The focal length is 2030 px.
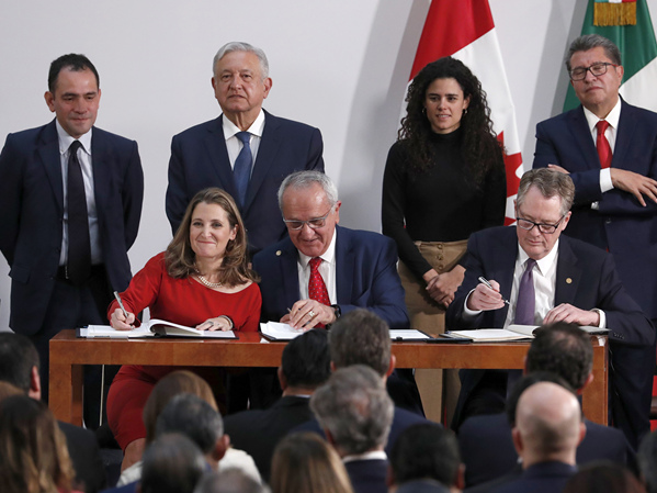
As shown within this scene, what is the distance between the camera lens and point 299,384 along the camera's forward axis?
6.25 meters

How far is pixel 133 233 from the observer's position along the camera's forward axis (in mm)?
10571

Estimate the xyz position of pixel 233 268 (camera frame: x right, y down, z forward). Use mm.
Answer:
(-426, 98, 9055)

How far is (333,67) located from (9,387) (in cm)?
702

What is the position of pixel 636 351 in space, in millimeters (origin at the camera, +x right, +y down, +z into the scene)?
(1404, 480, 9249)

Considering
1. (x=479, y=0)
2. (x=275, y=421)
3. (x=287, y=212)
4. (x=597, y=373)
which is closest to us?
(x=275, y=421)

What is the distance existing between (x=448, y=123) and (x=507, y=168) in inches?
57.1

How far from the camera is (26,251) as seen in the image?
10.1m

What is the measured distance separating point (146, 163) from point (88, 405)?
238cm

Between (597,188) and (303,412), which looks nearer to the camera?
(303,412)

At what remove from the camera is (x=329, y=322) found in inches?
330

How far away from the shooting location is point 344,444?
4.89m

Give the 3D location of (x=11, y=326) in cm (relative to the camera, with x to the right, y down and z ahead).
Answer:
(-160, 40, 1024)

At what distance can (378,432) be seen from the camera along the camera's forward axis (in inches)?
193

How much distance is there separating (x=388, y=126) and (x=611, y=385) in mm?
3712

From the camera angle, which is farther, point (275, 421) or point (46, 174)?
point (46, 174)

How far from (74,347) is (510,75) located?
549 centimetres

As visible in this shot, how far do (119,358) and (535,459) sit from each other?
3.11 metres

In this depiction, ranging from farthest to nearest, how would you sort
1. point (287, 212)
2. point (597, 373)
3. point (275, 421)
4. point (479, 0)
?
point (479, 0), point (287, 212), point (597, 373), point (275, 421)

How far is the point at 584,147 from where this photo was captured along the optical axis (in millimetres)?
10194

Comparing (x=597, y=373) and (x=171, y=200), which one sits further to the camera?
(x=171, y=200)

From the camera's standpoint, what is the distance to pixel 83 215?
10.1 metres

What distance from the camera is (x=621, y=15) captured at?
11710 mm
